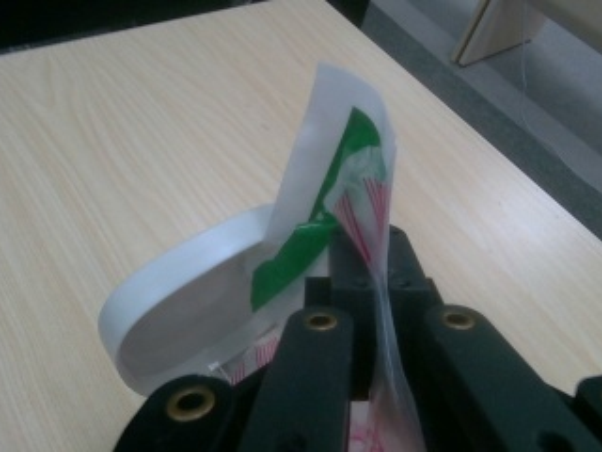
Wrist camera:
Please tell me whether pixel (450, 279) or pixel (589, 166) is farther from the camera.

The more distant is pixel (589, 166).

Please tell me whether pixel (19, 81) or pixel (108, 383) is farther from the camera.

The more distant is pixel (19, 81).

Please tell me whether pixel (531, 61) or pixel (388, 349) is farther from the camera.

The more distant is pixel (531, 61).

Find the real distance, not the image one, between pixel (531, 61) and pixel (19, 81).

Around 72.3 in, point to point.

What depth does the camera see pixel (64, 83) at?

I'd say 15.0 in.

